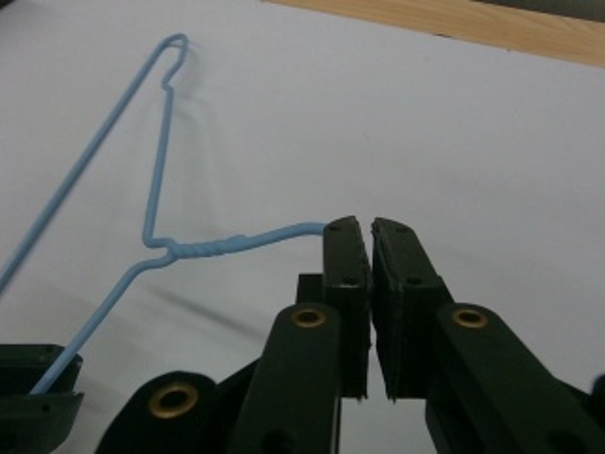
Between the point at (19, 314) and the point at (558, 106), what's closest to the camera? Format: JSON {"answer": "point at (19, 314)"}
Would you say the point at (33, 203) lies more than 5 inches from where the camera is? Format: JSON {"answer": true}
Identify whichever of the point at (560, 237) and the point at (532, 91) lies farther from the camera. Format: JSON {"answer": "point at (532, 91)"}
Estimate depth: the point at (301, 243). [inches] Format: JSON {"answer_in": 8.0}
